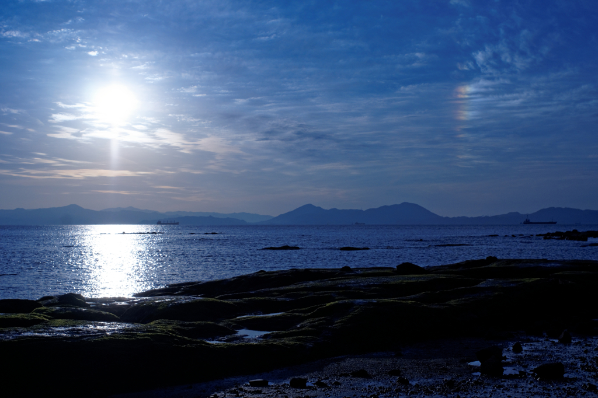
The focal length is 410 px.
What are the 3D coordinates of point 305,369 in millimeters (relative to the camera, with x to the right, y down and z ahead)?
(256, 7097, 16891)

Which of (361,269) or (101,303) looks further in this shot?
(361,269)

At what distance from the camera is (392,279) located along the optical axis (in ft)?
122

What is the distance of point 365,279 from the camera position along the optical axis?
3791cm

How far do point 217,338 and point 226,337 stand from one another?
0.50 metres

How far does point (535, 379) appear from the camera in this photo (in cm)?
1465

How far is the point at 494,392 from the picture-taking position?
13445 millimetres

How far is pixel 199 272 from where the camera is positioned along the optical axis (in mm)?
67312

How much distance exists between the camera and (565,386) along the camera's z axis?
14.0 meters

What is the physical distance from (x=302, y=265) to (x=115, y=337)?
59.3 m

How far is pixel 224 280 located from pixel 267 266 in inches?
1199

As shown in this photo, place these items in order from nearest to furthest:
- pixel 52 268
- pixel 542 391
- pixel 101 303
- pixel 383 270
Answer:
pixel 542 391 < pixel 101 303 < pixel 383 270 < pixel 52 268

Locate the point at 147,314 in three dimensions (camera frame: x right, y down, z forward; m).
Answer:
(-9.80, 7.50, 26.20)

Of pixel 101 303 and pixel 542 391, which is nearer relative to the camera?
pixel 542 391

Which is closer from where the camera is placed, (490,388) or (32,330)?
(490,388)

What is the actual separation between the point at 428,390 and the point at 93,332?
44.8 feet

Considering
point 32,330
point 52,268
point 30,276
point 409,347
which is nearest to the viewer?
point 32,330

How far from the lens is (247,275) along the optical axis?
4569 centimetres

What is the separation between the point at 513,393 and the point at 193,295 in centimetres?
3324

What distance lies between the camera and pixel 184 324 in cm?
2253

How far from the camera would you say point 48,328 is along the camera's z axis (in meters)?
17.5

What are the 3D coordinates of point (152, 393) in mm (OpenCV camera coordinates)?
(-5264, 7008, 14578)

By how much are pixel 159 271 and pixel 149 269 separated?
5620 mm
